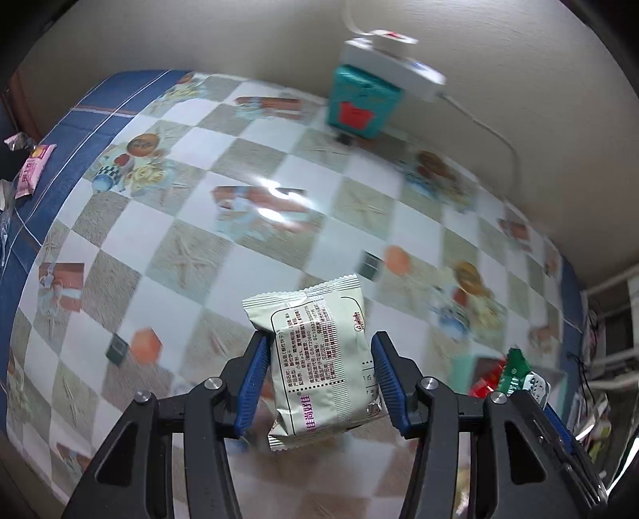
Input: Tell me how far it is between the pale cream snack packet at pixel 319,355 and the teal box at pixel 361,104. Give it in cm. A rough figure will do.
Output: About 27 centimeters
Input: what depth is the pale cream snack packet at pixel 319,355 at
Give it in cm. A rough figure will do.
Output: About 11 centimeters
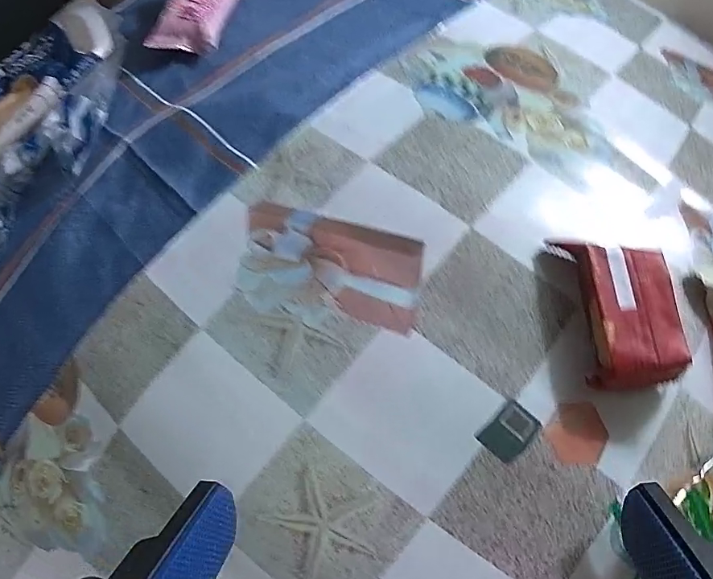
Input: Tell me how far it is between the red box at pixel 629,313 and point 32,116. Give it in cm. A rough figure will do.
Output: About 37 centimeters
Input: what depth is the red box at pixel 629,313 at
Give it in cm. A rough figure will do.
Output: About 19 centimeters
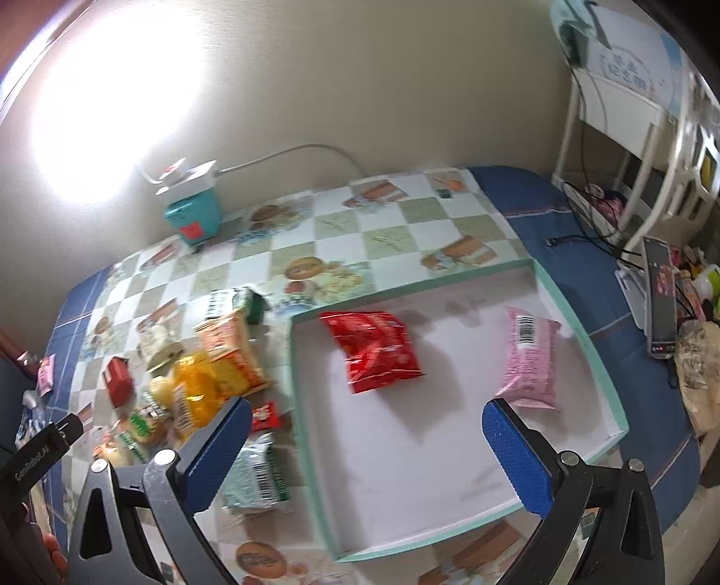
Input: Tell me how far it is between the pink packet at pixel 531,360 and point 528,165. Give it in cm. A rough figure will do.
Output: About 51 centimeters
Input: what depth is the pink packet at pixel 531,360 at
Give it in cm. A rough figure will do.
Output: About 21 centimeters
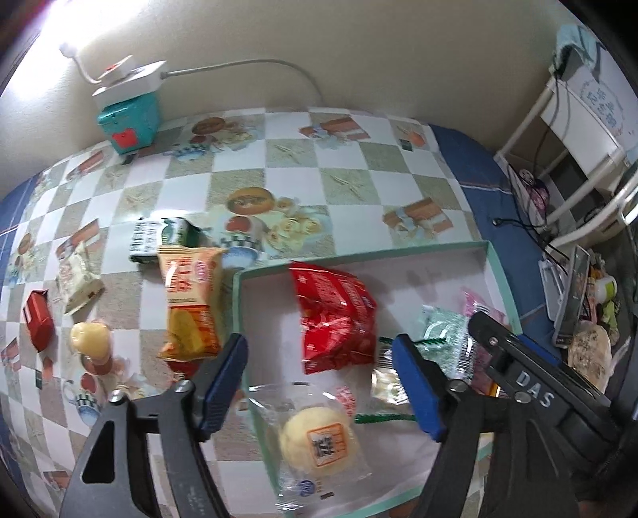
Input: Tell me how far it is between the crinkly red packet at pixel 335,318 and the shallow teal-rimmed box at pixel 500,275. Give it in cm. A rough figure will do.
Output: About 22 centimeters
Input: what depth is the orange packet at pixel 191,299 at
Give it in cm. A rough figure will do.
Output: About 17 centimeters
